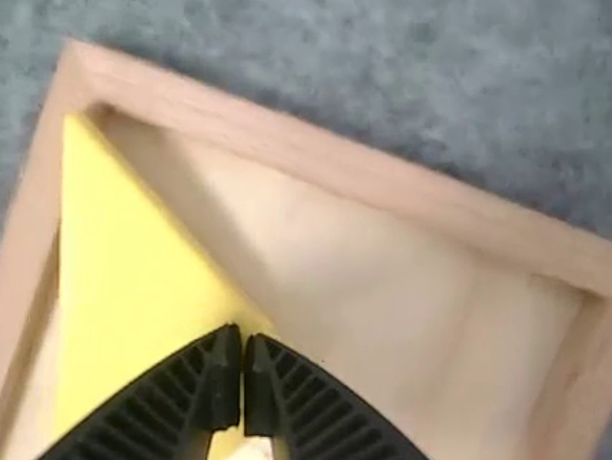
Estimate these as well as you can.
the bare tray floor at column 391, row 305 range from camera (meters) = 0.13
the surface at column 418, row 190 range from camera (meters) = 0.12
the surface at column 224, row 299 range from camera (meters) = 0.12
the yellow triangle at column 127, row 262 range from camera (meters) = 0.12
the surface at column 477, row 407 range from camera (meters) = 0.13
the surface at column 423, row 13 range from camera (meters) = 0.13
